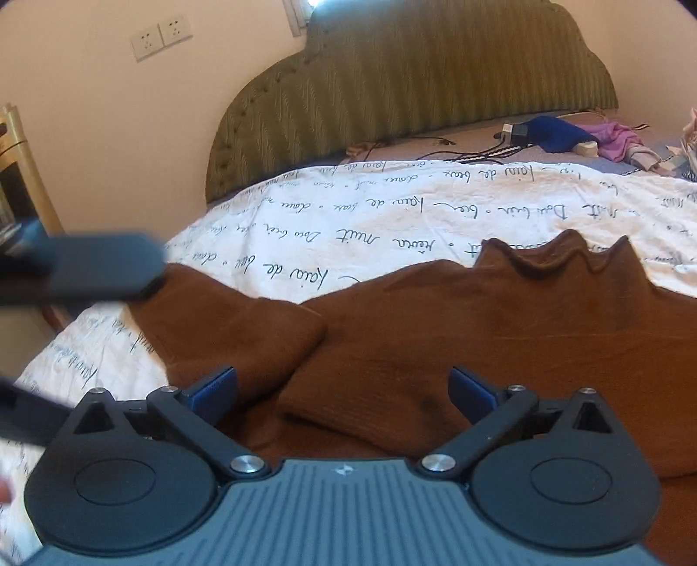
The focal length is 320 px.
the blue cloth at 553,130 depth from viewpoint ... 635 mm.
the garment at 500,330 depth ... 199 mm.
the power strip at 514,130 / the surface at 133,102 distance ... 1025 mm.
